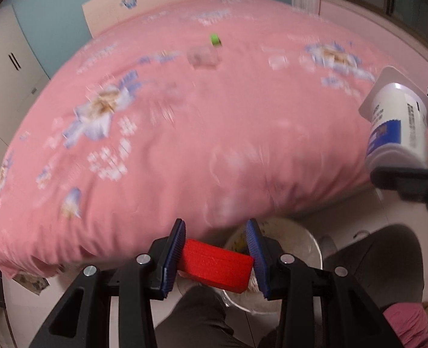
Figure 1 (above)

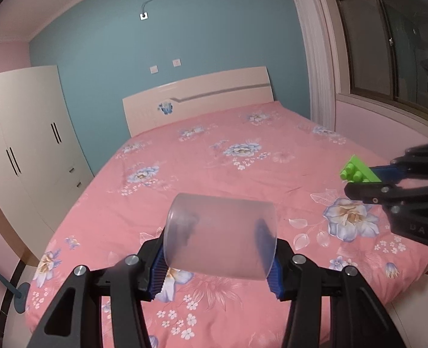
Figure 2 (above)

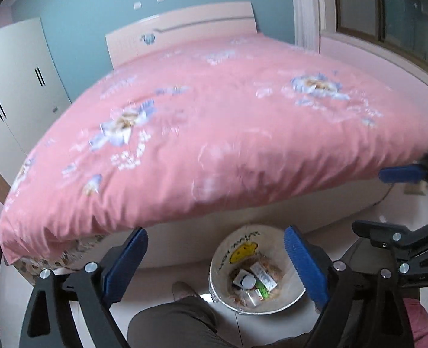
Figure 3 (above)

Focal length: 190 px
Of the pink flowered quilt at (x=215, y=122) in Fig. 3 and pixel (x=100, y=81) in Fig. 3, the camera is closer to the pink flowered quilt at (x=215, y=122) in Fig. 3.
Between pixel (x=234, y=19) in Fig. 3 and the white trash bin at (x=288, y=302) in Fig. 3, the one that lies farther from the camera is pixel (x=234, y=19) in Fig. 3.
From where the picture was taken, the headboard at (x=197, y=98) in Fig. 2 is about 1.983 metres away.
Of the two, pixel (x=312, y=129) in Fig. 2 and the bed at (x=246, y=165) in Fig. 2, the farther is pixel (x=312, y=129) in Fig. 2.
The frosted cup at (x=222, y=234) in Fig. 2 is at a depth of 0.083 metres.
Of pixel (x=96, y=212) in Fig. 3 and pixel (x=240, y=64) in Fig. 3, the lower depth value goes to pixel (x=96, y=212) in Fig. 3.
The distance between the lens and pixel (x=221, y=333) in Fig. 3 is 0.482 metres.
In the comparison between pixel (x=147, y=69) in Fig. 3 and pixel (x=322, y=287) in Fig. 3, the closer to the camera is pixel (x=322, y=287) in Fig. 3.
